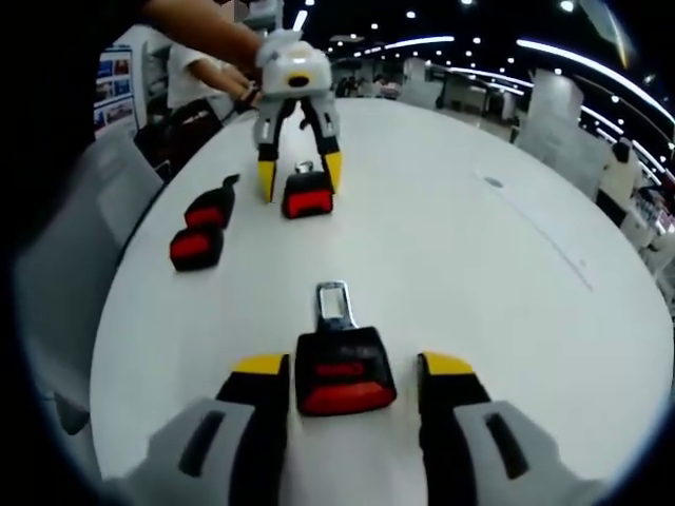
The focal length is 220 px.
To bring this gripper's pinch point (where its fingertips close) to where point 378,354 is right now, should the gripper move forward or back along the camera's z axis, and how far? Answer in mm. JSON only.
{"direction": "back", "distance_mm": 24}

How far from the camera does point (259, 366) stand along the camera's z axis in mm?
87

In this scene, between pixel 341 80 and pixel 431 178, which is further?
pixel 341 80

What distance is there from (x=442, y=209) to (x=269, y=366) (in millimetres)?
243

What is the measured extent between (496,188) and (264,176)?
0.36m

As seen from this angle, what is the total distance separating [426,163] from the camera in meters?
0.35

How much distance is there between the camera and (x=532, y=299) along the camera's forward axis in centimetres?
15.0

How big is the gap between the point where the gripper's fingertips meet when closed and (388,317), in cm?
3.9

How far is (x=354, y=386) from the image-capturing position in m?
0.09

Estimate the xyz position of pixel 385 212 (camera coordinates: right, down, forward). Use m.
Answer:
(0.043, -0.050, 0.237)

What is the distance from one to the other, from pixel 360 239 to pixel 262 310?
0.11 meters

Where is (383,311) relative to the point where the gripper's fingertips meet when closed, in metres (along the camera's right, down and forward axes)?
(0.022, -0.024, 0.026)

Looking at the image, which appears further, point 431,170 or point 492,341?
point 431,170

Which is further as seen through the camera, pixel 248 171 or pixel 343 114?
pixel 343 114

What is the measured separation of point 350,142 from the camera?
0.43 m

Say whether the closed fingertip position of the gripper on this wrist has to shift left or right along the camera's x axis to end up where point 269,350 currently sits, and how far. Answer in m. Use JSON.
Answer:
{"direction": "left", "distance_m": 0.054}

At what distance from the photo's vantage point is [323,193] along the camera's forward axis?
21.3 centimetres

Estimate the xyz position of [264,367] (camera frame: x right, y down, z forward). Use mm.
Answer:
(-37, 49, 86)

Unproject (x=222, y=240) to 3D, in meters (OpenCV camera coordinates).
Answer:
(-0.123, -0.017, 0.195)

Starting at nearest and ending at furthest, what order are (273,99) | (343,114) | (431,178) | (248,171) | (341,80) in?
1. (273,99)
2. (431,178)
3. (248,171)
4. (343,114)
5. (341,80)

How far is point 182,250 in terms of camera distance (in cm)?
16.1

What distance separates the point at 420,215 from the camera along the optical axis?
0.23 meters

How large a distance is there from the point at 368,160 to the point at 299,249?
0.23 meters

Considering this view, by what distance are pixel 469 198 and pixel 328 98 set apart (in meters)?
0.23

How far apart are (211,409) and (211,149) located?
0.66 meters

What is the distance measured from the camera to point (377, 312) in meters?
0.15

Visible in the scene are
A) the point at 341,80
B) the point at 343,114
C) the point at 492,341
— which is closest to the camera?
the point at 492,341
